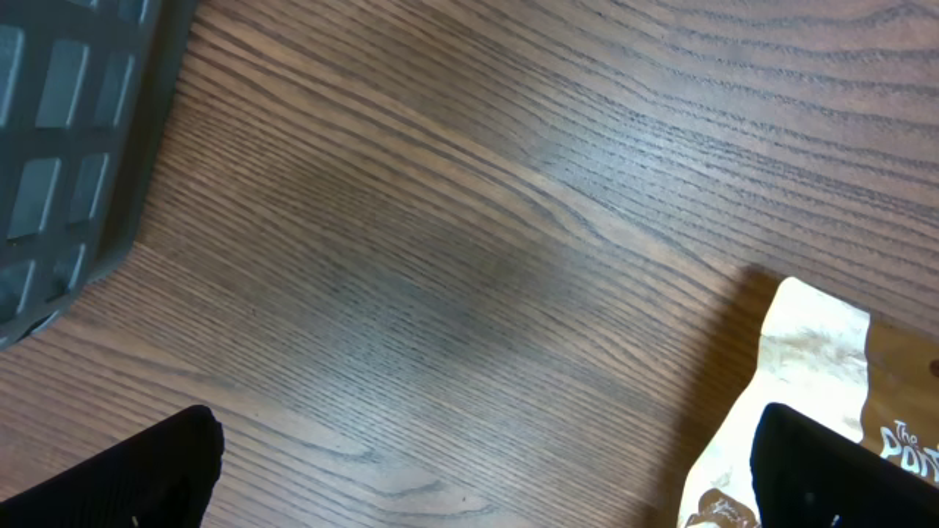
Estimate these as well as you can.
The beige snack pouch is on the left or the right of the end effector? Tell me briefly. Right, that's it.
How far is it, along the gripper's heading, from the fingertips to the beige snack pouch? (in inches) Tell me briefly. 4.0 inches forward.
